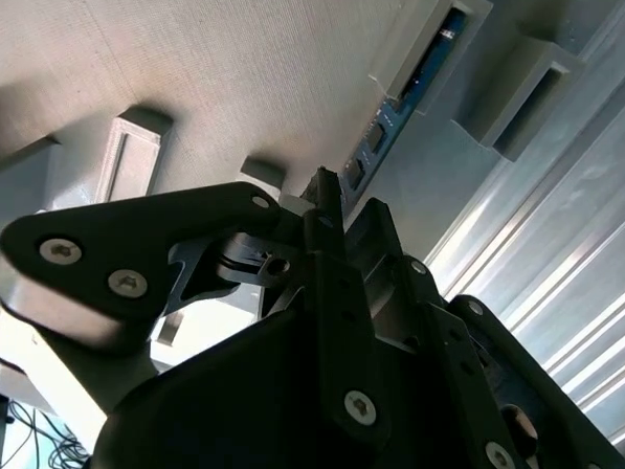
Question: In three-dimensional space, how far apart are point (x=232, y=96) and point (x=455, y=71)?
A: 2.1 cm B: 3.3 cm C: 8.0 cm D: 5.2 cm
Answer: C: 8.0 cm

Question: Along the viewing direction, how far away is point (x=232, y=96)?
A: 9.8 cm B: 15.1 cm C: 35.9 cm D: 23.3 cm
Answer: B: 15.1 cm

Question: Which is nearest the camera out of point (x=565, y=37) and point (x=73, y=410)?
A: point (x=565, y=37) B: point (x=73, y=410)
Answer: B: point (x=73, y=410)

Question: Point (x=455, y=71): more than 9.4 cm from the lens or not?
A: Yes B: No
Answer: A: Yes

